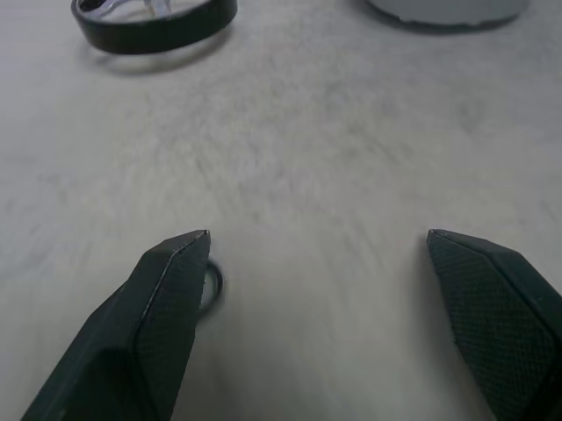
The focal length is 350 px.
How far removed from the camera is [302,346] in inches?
3.53

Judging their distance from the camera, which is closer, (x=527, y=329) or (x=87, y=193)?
(x=527, y=329)

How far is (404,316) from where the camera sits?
3.66 inches

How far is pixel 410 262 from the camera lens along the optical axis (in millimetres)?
102

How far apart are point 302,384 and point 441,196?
0.075 metres

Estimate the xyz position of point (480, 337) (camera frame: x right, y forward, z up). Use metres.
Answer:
(0.043, 0.073, -0.027)

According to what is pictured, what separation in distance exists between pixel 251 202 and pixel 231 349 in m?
0.049

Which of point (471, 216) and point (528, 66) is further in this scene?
point (528, 66)

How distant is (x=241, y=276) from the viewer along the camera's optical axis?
4.01 inches

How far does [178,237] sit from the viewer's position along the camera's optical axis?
3.94 inches

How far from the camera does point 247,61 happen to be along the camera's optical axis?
0.172 metres

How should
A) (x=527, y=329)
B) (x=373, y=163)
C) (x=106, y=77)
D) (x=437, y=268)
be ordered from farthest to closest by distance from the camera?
1. (x=106, y=77)
2. (x=373, y=163)
3. (x=437, y=268)
4. (x=527, y=329)

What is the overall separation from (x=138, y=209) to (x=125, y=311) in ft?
0.210

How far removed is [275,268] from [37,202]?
9.2 centimetres

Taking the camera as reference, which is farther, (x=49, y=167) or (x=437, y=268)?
(x=49, y=167)

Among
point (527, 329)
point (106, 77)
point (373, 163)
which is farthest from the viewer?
point (106, 77)

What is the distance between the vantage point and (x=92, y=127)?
0.487 ft

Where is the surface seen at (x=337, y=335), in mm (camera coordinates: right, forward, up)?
(15, 91, -32)

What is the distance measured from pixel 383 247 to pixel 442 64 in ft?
0.352

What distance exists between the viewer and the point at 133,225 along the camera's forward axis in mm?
116

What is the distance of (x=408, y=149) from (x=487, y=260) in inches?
2.63

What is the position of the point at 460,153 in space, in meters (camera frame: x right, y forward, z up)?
(0.067, 0.127, 0.022)

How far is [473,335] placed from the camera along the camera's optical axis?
7.6cm
